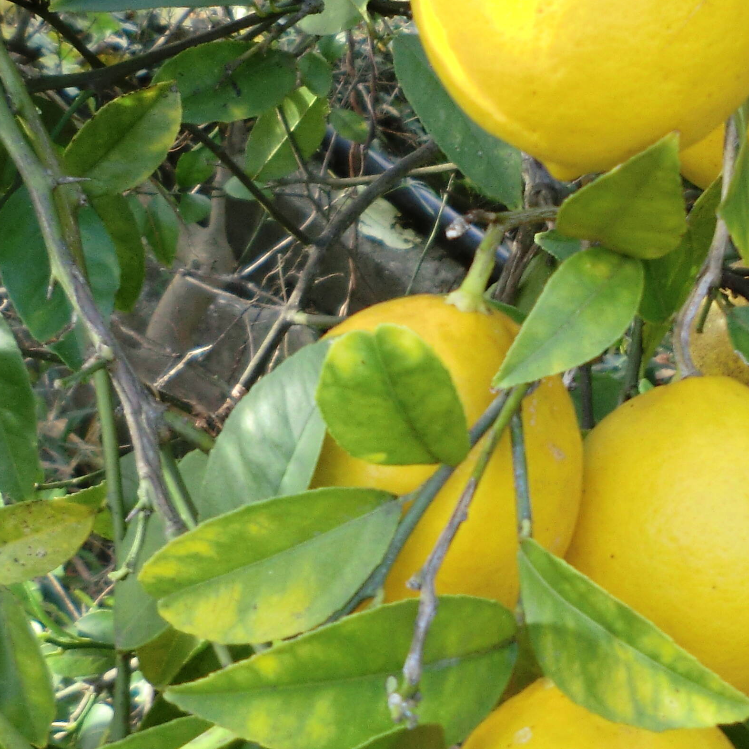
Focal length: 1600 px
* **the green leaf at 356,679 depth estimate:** 0.293 metres
